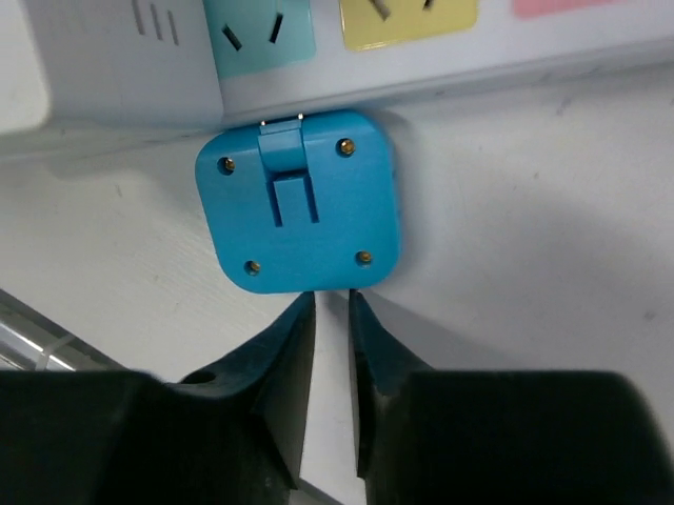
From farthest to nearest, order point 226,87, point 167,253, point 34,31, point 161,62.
point 167,253
point 226,87
point 161,62
point 34,31

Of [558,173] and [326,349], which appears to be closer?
[558,173]

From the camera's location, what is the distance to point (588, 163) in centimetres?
13.0

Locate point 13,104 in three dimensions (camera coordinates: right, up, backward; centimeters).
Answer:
(-5.9, 2.6, -7.3)

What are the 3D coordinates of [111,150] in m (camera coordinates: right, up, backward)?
(-0.094, 0.040, -0.164)

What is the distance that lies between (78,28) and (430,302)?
0.126 m

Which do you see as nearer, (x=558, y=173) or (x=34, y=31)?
(x=34, y=31)

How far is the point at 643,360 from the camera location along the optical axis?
0.141 metres

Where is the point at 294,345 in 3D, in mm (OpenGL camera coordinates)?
(-12, -22, -96)

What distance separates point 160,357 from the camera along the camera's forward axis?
0.185 m

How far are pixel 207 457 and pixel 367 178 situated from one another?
9.2cm

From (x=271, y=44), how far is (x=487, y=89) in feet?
0.224

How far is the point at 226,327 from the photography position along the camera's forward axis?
0.570ft

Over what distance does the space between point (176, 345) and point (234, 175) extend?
0.305 feet

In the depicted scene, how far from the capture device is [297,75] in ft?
0.376

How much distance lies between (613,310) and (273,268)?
0.381 feet

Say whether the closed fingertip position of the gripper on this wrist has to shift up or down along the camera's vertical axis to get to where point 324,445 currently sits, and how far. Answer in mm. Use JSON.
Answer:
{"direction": "down", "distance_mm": 66}

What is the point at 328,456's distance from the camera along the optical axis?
0.178 metres

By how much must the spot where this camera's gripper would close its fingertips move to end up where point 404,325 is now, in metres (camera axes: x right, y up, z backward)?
(0.028, -0.010, -0.007)

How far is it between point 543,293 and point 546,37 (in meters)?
0.081

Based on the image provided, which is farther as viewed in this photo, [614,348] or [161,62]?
[614,348]

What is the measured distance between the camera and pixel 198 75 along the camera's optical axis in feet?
0.363

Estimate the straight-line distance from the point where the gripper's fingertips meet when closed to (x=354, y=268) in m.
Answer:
0.021

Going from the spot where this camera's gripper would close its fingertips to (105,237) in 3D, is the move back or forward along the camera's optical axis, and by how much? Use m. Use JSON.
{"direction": "forward", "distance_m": 0.027}

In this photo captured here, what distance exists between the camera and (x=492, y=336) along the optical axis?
150 mm

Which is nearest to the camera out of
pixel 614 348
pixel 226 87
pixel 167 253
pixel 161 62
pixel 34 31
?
pixel 34 31

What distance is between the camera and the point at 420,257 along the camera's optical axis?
0.488 ft
